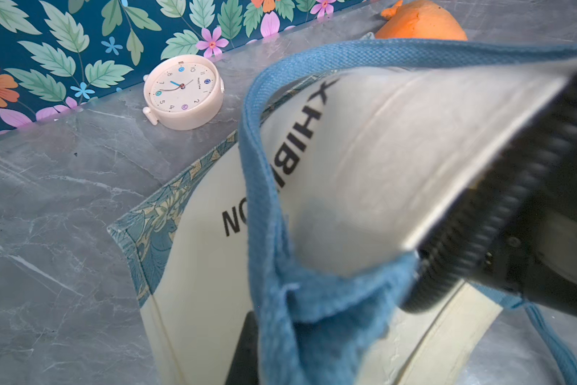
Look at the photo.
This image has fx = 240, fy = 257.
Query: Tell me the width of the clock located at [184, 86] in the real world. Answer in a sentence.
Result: Side to side, the width of the clock located at [184, 86] is about 13.0 centimeters.
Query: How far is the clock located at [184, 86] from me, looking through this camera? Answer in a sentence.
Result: The camera sees the clock located at [184, 86] at a depth of 40.2 centimeters.
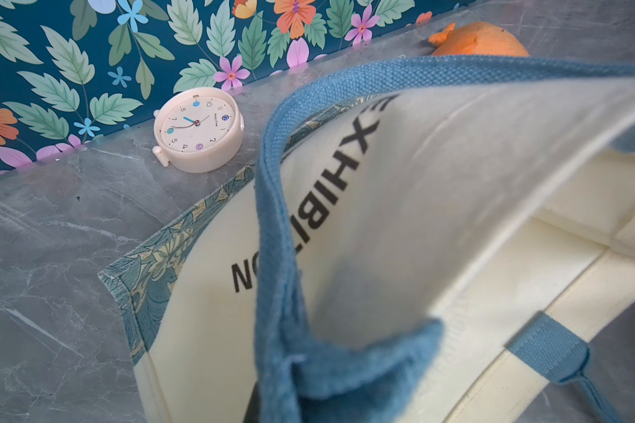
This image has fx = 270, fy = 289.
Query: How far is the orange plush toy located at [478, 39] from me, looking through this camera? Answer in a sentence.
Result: The camera sees the orange plush toy located at [478, 39] at a depth of 31.5 centimeters.
